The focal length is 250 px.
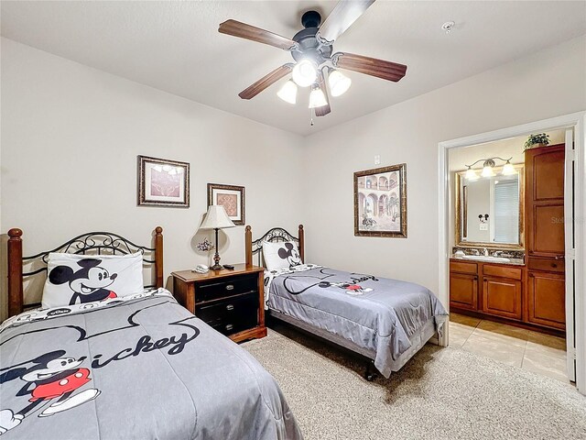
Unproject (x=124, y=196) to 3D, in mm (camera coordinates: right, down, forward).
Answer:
(-1667, -230, 2516)

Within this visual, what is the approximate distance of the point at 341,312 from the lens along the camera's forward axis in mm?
2277

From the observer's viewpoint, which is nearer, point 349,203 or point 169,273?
point 169,273

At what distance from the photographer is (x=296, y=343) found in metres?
2.79

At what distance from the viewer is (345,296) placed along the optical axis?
2324 millimetres

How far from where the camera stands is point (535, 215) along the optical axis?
3029mm

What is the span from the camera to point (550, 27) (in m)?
1.87

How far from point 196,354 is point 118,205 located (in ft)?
6.36

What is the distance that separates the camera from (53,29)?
1.88 m

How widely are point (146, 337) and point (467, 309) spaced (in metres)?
3.97

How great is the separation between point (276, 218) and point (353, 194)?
1.19 meters

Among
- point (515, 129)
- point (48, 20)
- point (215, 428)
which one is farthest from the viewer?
point (515, 129)

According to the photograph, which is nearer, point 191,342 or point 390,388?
point 191,342

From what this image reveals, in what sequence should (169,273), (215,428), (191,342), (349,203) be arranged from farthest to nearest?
(349,203) > (169,273) > (191,342) > (215,428)

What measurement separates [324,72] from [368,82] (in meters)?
0.50

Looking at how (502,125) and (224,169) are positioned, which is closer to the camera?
(502,125)

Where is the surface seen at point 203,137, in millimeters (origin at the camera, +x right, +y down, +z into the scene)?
(-1083, -994, 3092)

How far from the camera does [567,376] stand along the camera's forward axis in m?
2.15

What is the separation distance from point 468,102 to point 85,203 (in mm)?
3785

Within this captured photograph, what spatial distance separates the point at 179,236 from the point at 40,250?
112cm

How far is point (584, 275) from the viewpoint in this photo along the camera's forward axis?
6.37ft

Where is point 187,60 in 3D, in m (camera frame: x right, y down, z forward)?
(-0.93, -1.40, 2.25)

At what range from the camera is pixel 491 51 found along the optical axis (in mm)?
2143
